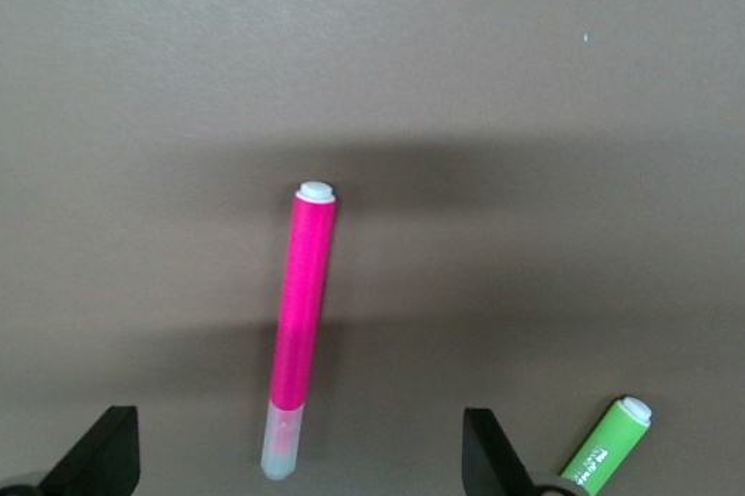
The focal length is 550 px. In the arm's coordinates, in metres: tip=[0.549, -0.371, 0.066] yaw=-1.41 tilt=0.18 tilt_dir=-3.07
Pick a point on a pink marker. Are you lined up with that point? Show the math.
Pink marker: at (314, 202)
Where the gripper would land: (313, 325)
Gap right in the image ≈ 0.002 m
Gap up in the image ≈ 0.051 m
Image right, in the arm's axes = (cos(yaw), sin(yaw)) = (cos(-1.41), sin(-1.41)) = (0.160, -0.987)
Image up, in the arm's axes = (-sin(yaw), cos(yaw)) = (0.987, 0.160)
Move = gap right × image right + gap up × image up = 0.002 × (0.160, -0.987) + 0.051 × (0.987, 0.160) = (0.051, 0.006) m
New position = tip + move = (0.549, -0.371) + (0.051, 0.006) = (0.600, -0.365) m
Length of the move = √(0.051² + 0.006²) = 0.051 m
Lined up (within 0.02 m)? 0.051 ≥ 0.02, so no
